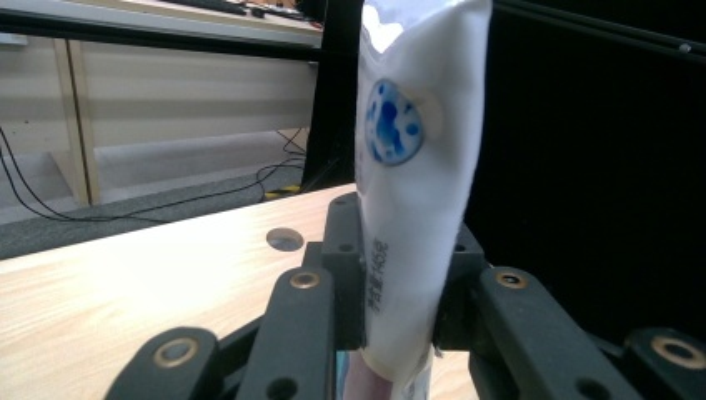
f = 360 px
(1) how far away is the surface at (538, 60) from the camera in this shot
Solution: 1.00 metres
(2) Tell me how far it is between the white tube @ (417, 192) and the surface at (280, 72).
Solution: 1.76 metres
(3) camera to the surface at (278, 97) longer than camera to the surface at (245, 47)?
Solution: yes
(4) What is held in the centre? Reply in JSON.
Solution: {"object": "white tube-like package"}
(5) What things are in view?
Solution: A white tube-like package, dark gripper jaws, a light wooden tabletop, black cables, pale cabinet panels and a grey floor are in view.
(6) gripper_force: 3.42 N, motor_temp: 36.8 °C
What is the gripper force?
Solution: The gripper force is 3.42 N.
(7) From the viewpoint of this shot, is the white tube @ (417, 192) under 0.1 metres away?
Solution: yes
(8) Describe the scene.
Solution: A dark gripper holds a white package with a blue speckled design upright above a light wooden tabletop. Behind it on the left are pale panels and loose black cables on a grey floor. The right side of the background is mostly black.
